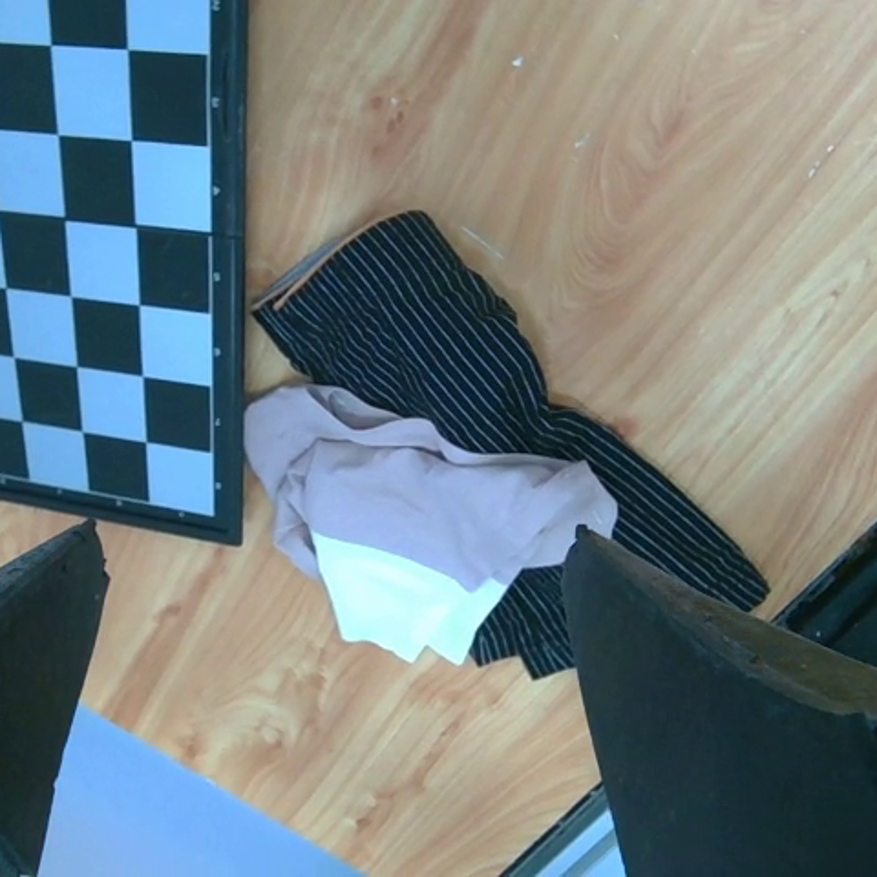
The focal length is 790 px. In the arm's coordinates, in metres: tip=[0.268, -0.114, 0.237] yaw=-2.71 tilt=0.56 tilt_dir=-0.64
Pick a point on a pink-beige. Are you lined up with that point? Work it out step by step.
Pink-beige: at (412, 494)
Spot straight below the gripper: (472, 311)
Error right in the picture ≈ -0.021 m
Error up in the picture ≈ -0.089 m
Picture right, in the arm's axes = (cos(yaw), sin(yaw)) = (cos(-2.71), sin(-2.71)) = (-0.908, -0.418)
Picture up, in the arm's axes = (-sin(yaw), cos(yaw)) = (0.418, -0.908)
Move = error right · picture right + error up · picture up = -0.021 · (-0.908, -0.418) + (-0.089) · (0.418, -0.908) = (-0.018, 0.090) m
New position = tip + move = (0.268, -0.114) + (-0.018, 0.090) = (0.250, -0.024) m
Length of the move = √((-0.018)² + 0.090²) = 0.092 m
Lined up (within 0.02 m)? 0.092 ≥ 0.02, so no
